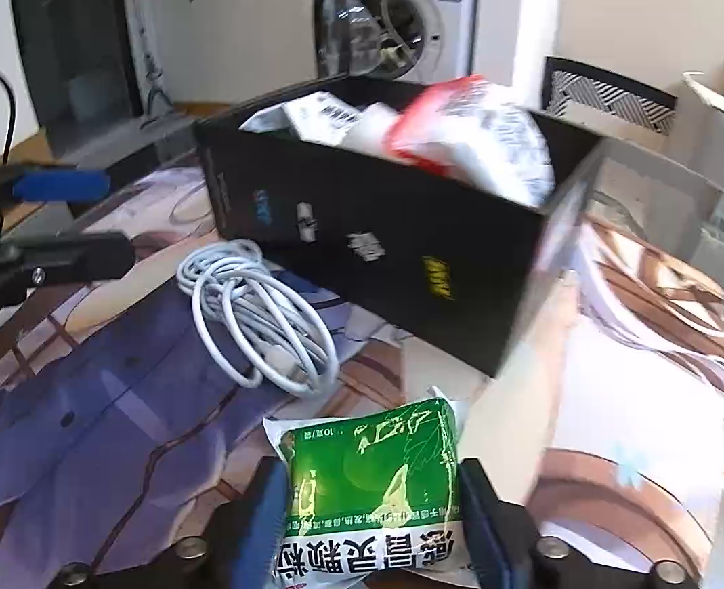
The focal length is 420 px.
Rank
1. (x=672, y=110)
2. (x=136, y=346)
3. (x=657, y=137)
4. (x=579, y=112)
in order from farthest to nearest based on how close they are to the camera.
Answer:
(x=579, y=112)
(x=657, y=137)
(x=672, y=110)
(x=136, y=346)

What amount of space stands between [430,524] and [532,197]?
110 millimetres

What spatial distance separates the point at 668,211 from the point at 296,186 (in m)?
0.451

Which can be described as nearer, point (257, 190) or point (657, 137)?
point (257, 190)

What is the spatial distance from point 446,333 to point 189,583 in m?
0.122

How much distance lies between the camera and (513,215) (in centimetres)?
11.0

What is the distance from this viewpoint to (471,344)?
148 millimetres

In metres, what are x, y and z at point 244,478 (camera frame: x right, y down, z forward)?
(-0.039, 0.059, 0.123)

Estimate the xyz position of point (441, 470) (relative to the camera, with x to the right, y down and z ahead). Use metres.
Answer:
(0.022, 0.048, 0.107)

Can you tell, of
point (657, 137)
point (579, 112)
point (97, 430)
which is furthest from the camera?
point (579, 112)

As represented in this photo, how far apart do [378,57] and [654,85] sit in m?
1.037

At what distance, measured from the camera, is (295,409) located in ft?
0.474

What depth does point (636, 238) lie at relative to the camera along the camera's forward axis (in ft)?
0.773

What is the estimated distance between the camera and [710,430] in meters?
0.126

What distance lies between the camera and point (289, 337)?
154 mm

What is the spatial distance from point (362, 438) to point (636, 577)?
0.086 m

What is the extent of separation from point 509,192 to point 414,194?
0.100 feet

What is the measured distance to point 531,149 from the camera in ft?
0.454

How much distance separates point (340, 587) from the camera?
9.5 centimetres

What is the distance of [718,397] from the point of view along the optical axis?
13.8 cm

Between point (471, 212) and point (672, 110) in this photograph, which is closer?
point (471, 212)

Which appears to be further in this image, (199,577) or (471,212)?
(471,212)

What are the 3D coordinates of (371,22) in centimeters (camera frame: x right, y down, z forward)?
(2.1, -78.8, 100.7)
